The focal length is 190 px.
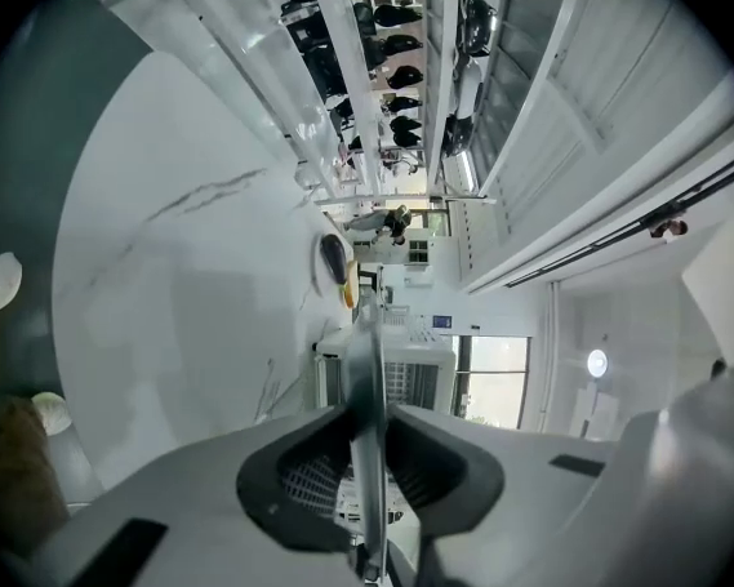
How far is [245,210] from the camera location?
20.1cm

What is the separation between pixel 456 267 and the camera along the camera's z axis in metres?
4.547

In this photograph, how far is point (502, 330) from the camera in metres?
4.159

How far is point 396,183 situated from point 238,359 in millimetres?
6075

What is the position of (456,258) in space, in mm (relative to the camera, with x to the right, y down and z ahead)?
(2188, -880, 4588)

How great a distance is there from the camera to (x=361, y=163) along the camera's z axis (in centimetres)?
219.5

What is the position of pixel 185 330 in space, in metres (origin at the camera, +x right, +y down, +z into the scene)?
(-0.154, 0.029, 0.127)

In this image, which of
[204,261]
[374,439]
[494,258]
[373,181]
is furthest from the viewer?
[494,258]

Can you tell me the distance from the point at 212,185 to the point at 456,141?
1.367 m

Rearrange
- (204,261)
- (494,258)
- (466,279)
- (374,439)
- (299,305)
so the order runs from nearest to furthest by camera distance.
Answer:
(374,439) < (204,261) < (299,305) < (494,258) < (466,279)

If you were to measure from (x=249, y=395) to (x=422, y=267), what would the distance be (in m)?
4.596

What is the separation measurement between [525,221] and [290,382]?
329.2cm

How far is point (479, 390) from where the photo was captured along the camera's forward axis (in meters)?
4.129

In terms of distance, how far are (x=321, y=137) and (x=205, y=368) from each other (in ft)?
5.688

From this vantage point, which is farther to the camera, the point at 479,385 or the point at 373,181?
the point at 479,385

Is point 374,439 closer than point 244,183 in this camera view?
Yes

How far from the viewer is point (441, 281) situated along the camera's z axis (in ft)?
14.888

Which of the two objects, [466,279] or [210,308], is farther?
[466,279]

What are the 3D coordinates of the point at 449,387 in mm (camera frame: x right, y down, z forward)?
(148, 165, 309)

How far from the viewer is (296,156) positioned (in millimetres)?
1799

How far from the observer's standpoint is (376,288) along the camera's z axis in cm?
166.9

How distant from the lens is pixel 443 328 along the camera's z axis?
4381 mm

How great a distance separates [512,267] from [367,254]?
3.027m
